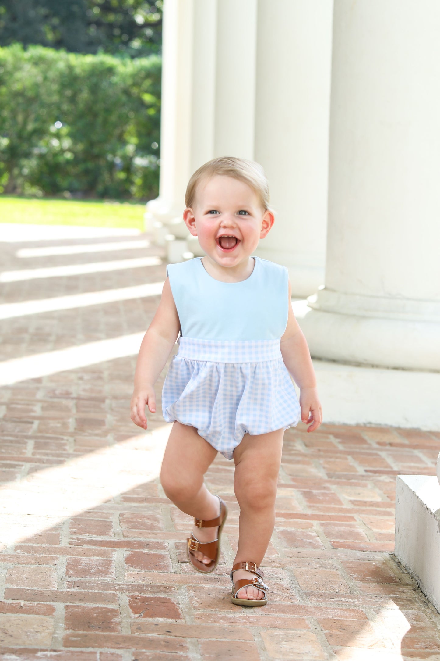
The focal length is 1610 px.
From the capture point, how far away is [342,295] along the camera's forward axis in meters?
9.46

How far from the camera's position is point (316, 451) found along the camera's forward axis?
834 centimetres

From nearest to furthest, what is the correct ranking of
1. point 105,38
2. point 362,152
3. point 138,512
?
point 138,512, point 362,152, point 105,38

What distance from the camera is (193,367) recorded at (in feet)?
16.5

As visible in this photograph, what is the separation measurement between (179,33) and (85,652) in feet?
72.9

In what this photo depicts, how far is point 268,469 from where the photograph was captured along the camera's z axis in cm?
502

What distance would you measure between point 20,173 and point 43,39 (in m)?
18.9

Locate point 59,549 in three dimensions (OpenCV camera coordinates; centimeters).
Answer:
(-57, 77, 565)

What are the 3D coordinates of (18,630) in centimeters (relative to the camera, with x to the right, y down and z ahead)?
(-56, 84, 449)

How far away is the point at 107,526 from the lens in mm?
6125

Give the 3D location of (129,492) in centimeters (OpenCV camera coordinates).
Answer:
(-39, 70, 694)

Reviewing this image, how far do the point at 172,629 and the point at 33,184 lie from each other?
4541cm

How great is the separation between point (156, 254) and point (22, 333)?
1242cm

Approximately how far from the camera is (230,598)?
5.11 m

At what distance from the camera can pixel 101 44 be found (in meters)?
71.2

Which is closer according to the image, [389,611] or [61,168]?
[389,611]

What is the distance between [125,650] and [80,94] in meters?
45.2

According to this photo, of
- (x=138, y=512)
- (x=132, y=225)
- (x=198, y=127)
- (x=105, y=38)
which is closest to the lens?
(x=138, y=512)

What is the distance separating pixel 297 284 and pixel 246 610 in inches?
329

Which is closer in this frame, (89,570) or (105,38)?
(89,570)

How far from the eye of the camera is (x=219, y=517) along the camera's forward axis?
17.5 ft

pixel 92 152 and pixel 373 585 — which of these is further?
pixel 92 152

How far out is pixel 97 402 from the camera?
9.76m
